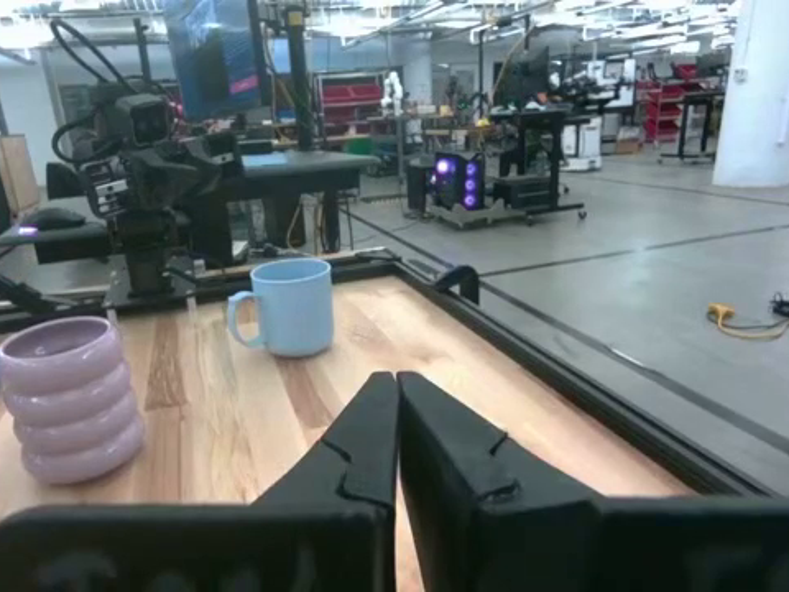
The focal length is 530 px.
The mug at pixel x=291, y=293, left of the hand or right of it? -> left
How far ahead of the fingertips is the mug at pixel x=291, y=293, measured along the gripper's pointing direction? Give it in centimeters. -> 41.5
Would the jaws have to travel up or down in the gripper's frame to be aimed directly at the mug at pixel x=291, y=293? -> down
